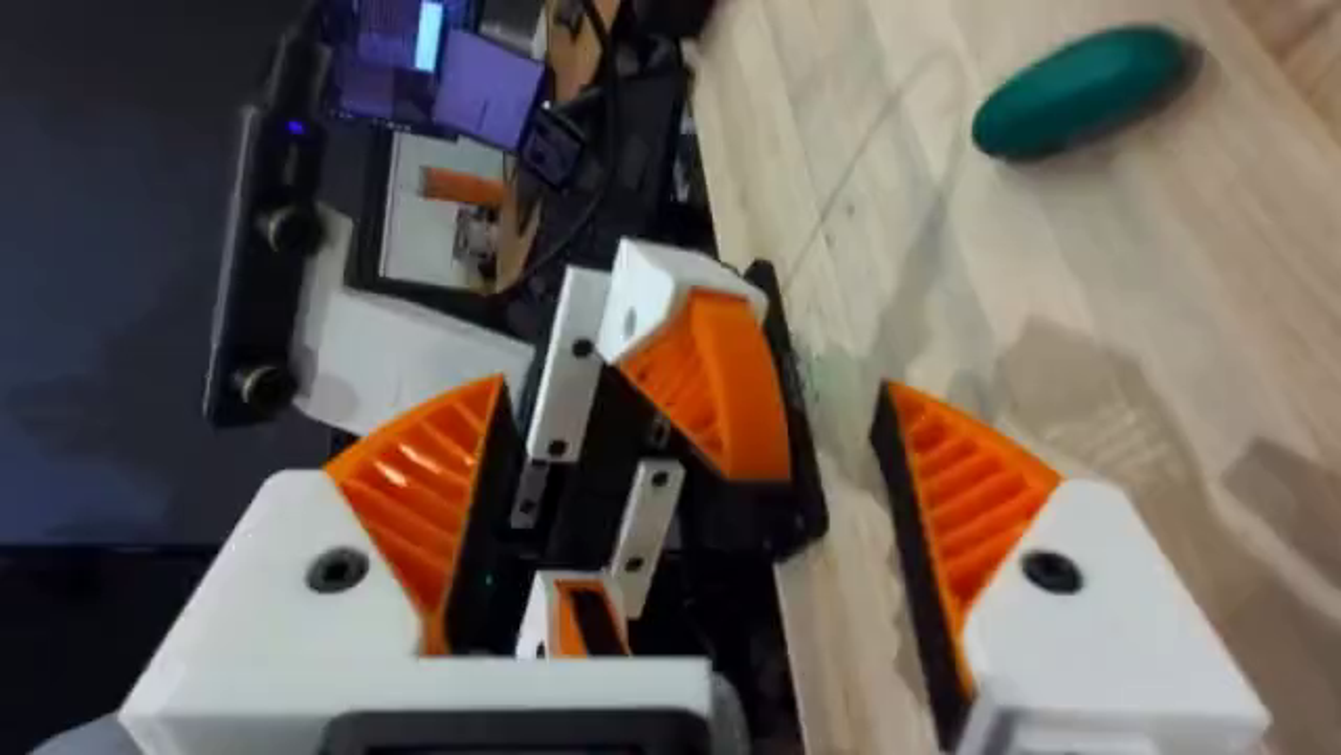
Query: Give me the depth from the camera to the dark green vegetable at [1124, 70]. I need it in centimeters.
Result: 26.4 centimeters
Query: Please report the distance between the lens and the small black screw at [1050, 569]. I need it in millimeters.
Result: 119 millimeters
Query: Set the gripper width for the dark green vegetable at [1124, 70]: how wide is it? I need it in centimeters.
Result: 3.5 centimeters
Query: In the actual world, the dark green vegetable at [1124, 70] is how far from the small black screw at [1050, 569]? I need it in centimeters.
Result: 21.9 centimeters
